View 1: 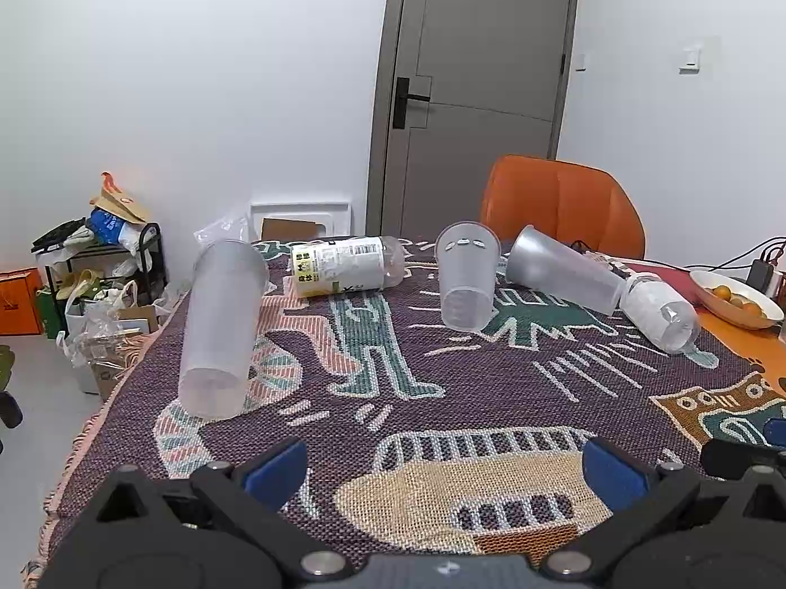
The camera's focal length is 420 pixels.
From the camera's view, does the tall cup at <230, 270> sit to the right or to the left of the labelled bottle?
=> Left.
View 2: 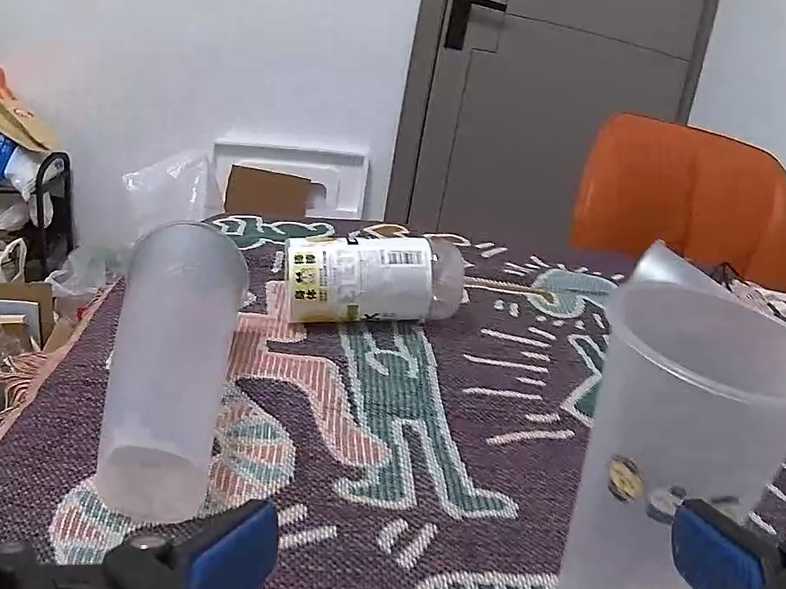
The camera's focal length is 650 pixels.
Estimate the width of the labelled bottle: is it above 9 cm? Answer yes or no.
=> No.
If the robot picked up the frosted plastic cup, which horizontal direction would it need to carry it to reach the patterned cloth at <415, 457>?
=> Right.
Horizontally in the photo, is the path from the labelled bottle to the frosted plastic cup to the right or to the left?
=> Left.
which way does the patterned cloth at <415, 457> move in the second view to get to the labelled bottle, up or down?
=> Up.
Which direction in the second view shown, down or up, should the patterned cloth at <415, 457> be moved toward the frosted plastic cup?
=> Up.
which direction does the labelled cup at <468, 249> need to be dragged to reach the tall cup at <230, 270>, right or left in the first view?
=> Left.
